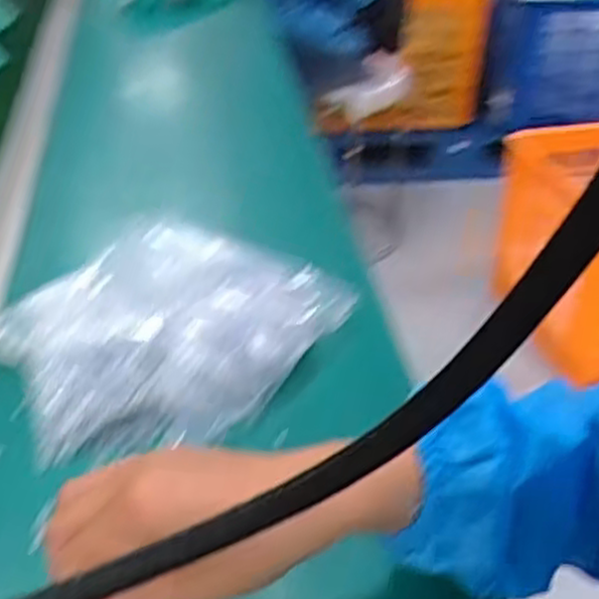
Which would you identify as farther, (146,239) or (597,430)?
(146,239)

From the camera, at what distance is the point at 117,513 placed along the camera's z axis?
1.089 ft

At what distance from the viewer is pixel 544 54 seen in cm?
222.8

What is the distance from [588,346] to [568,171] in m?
0.402

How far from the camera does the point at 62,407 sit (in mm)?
520

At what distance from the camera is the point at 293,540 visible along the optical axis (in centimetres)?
35.1

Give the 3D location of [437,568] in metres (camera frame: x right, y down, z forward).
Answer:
(0.067, 0.131, 0.379)

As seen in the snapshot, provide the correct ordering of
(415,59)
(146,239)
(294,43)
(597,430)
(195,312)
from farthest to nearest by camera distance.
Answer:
1. (415,59)
2. (294,43)
3. (146,239)
4. (195,312)
5. (597,430)

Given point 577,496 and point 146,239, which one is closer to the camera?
point 577,496

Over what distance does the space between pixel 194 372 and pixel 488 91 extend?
6.625 ft

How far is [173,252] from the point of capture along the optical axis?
61.5 cm

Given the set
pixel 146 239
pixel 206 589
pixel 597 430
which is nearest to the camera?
pixel 206 589

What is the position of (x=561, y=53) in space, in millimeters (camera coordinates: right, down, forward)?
(751, -704, 2289)

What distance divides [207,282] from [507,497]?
0.996 feet

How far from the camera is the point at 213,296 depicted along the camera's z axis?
0.583m

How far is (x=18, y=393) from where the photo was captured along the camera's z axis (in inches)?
21.12

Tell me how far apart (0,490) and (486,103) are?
2.157 meters

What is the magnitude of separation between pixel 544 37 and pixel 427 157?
481mm

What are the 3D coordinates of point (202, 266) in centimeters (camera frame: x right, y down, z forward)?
(-7.2, -2.4, 60.7)

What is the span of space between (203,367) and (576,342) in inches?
51.57

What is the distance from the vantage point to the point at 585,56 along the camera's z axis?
7.722 feet

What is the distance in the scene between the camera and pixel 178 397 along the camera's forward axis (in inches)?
20.76

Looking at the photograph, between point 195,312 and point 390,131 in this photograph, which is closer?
point 195,312
